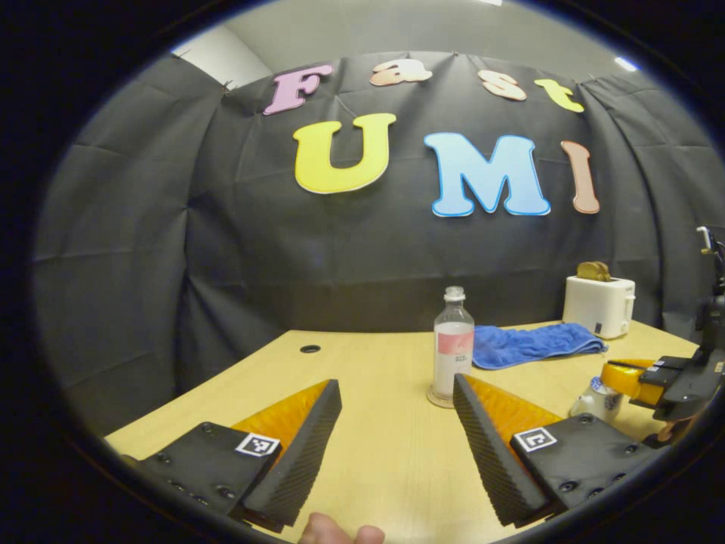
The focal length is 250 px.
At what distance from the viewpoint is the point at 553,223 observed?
556mm

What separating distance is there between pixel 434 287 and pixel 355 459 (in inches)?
21.21

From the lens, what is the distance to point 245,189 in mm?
737

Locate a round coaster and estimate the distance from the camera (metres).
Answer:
[435,398], 0.335 metres

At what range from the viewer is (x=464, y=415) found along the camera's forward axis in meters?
0.099

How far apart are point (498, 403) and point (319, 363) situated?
0.502 m

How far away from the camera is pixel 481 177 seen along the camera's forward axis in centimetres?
59.6

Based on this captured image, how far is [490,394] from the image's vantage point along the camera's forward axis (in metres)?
0.098

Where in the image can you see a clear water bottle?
(454,347)

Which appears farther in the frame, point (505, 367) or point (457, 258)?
point (457, 258)

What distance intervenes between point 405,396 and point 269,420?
0.344 metres

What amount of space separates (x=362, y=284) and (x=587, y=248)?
30.17 inches

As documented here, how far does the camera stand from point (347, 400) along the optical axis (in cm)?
36.5

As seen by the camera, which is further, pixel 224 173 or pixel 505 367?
pixel 224 173

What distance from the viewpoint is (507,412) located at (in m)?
0.077

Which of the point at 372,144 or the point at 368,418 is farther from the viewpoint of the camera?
the point at 372,144

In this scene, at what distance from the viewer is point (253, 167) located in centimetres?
72.7

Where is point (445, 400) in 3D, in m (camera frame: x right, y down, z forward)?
(0.128, 0.237, 0.322)

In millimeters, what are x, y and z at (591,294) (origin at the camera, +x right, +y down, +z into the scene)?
(615, 64, 429)
